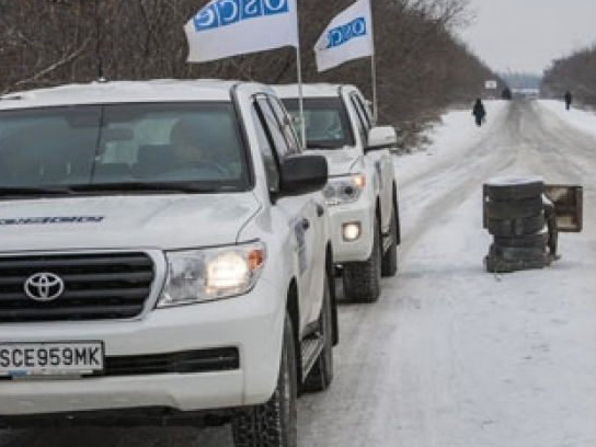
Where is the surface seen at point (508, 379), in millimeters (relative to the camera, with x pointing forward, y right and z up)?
(7604, 1263, -935)

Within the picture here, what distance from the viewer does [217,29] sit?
36.5 feet

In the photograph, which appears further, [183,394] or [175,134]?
[175,134]

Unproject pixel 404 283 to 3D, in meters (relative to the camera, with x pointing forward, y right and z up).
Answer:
(12.27, 1.03, -0.58)

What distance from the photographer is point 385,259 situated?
12.7 m

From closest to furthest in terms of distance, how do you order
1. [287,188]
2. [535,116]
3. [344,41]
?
[287,188], [344,41], [535,116]

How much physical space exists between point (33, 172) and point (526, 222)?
22.8 feet

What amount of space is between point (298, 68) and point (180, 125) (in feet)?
15.6

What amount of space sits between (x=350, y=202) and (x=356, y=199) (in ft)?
0.21

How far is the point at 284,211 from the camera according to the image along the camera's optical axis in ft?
20.3

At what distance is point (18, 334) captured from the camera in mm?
4986

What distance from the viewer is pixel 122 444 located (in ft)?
20.7

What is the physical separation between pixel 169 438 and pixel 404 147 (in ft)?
123

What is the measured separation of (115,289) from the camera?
503 cm

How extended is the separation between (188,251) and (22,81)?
910 cm

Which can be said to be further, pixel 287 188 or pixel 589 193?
pixel 589 193

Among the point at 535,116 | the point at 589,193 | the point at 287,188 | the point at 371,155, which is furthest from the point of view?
the point at 535,116

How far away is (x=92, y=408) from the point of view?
5017 millimetres

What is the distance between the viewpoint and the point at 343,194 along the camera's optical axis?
10784 millimetres

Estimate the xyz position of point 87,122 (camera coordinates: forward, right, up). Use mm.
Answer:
(6396, -1066, 512)

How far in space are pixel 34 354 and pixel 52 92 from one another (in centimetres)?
218

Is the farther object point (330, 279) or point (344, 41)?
point (344, 41)

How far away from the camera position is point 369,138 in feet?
37.6
